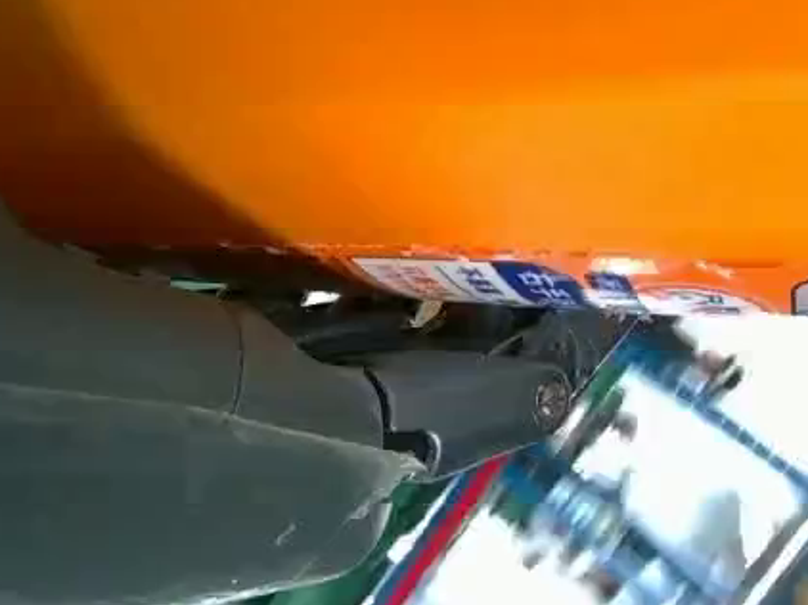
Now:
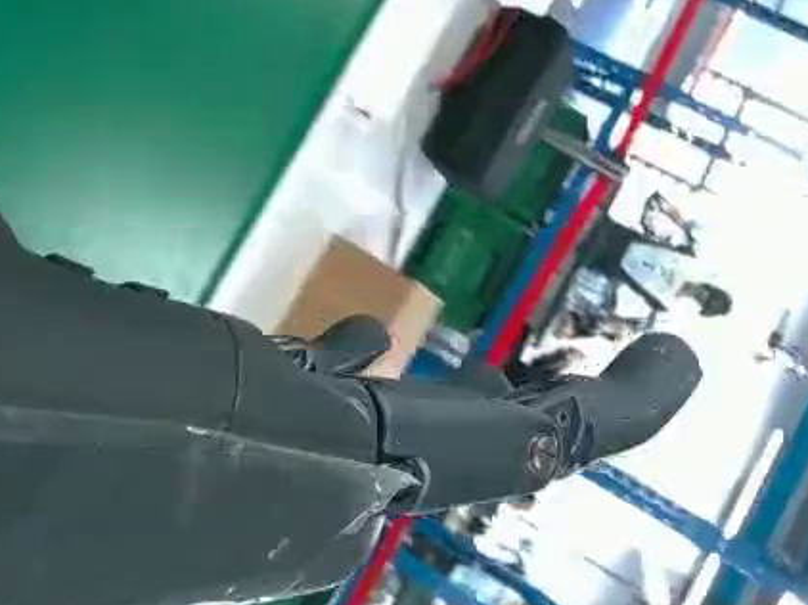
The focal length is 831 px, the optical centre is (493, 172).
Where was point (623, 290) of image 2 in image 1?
hidden
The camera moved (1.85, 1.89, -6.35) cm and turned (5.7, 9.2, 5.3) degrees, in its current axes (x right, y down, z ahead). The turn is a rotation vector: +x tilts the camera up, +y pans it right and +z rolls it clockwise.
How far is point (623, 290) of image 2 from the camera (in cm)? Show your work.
In image 1: hidden, so can't triangulate
Depth ≈ 426.5 cm
